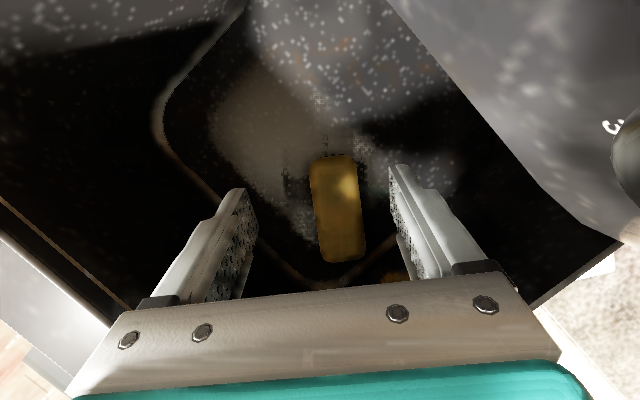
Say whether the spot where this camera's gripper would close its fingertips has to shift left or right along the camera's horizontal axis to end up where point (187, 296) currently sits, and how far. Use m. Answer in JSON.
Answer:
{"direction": "left", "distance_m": 0.041}

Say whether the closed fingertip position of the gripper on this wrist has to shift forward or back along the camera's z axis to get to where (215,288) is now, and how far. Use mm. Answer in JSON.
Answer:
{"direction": "back", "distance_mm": 50}

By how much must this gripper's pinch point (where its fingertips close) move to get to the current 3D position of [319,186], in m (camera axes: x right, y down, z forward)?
(0.000, -0.009, 0.046)

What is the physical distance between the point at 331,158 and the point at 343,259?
76 mm

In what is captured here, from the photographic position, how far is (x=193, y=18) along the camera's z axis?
18.0cm

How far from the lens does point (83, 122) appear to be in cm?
15.8

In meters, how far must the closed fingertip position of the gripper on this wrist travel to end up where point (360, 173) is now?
0.080

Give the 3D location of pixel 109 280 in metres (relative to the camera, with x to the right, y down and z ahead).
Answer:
(-0.085, 0.033, 0.112)

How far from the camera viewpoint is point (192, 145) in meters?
0.222

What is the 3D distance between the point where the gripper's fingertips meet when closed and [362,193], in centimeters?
8.1

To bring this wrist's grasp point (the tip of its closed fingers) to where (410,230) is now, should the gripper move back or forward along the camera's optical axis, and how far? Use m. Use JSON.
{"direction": "back", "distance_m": 0.055}

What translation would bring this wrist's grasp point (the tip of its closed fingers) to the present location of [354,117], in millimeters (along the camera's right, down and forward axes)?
(27, -63, 61)

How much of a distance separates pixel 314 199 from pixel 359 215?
35 mm

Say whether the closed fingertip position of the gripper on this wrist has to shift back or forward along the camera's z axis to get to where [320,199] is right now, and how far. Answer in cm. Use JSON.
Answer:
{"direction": "forward", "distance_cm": 4.8}

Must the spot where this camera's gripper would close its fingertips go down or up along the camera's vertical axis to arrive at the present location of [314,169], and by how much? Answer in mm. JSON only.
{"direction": "up", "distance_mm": 21}

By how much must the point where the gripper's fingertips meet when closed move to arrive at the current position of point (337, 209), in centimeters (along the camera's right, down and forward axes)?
(1.3, 0.8, 4.8)

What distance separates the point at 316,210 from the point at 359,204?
32mm

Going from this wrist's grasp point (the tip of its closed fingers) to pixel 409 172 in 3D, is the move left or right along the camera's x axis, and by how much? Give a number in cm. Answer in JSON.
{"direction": "right", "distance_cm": 4.3}

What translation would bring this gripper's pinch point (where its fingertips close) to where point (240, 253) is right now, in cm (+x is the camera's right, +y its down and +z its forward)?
(-3.7, 2.5, -2.5)

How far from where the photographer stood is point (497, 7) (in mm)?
49
